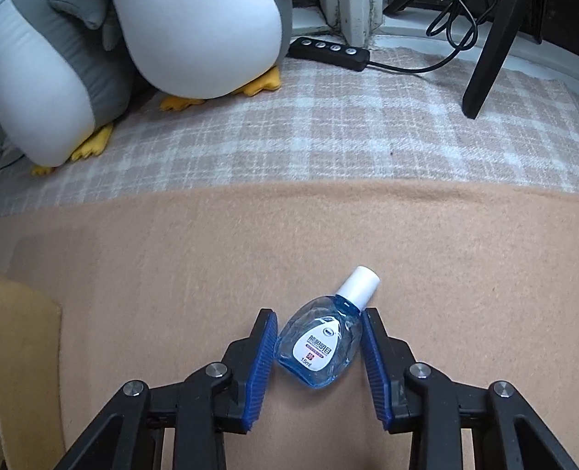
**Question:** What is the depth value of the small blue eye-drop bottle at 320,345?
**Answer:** Around 0.104 meters

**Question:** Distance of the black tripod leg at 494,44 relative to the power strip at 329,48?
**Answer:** Around 0.131 meters

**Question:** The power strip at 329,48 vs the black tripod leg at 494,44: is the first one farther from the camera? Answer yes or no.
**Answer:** Yes

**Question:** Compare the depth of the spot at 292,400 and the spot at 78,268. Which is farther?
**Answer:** The spot at 78,268

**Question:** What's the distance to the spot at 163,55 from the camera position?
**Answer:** Around 0.149 meters

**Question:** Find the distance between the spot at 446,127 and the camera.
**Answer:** Around 0.159 meters

